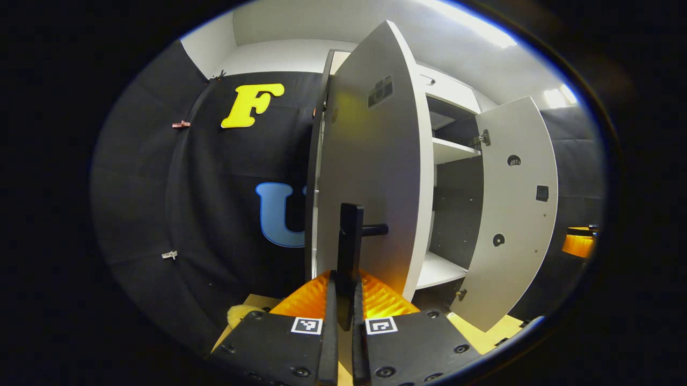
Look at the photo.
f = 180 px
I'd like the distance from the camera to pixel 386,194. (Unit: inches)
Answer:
5
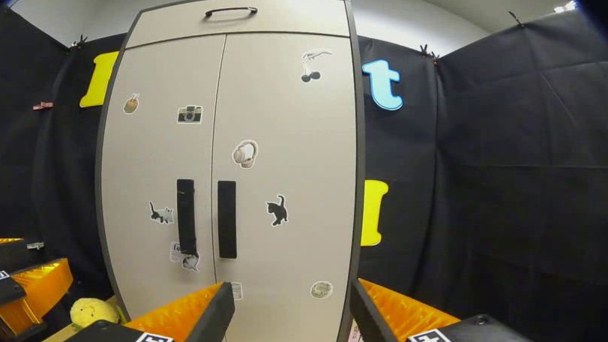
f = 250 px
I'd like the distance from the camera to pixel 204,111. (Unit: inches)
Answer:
15
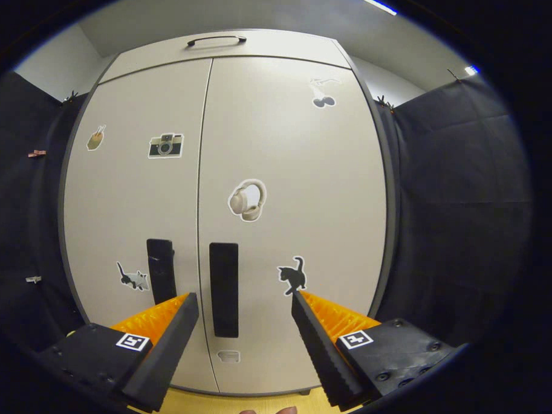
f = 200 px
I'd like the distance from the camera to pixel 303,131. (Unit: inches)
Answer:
9
